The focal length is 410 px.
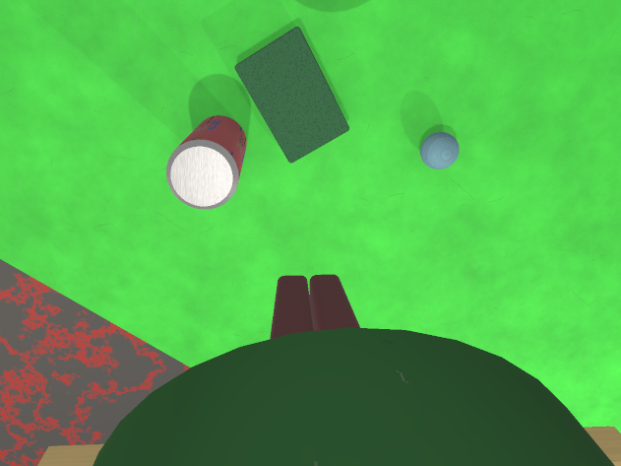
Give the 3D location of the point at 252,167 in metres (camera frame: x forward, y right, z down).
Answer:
(0.432, -0.062, -0.069)

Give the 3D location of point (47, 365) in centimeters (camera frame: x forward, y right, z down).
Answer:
(146.8, -97.4, 48.8)

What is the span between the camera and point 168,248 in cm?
45.9

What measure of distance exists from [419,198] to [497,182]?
8.6 centimetres

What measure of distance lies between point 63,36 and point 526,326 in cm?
61.8

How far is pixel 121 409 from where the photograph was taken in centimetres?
158.3

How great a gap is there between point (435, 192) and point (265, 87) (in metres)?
0.218

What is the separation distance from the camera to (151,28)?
1.216 ft

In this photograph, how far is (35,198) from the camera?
42.2 centimetres

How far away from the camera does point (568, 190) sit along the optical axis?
0.479 meters

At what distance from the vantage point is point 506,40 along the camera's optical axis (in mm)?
408

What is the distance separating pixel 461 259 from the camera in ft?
1.645

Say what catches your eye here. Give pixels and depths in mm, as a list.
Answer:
- sponge (292, 95): 383 mm
- ball (439, 150): 408 mm
- can (208, 164): 292 mm

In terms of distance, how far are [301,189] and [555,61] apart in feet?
0.920

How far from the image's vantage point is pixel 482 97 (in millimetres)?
427
